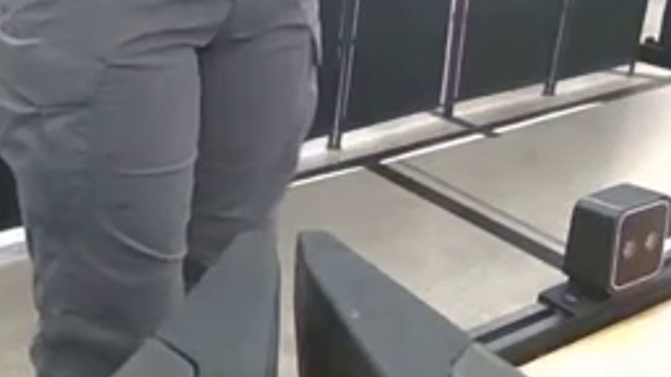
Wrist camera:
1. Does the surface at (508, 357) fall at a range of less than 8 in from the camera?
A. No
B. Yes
A
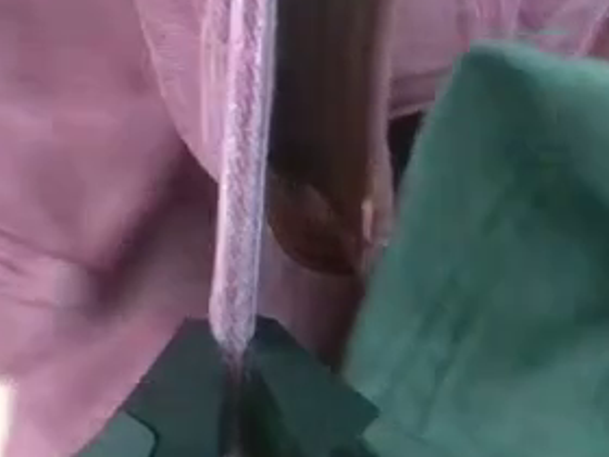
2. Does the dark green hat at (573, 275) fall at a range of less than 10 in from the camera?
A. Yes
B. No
A
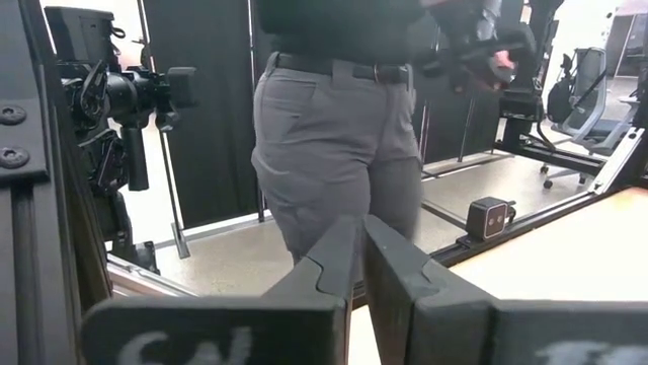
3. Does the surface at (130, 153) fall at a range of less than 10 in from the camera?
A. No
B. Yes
A
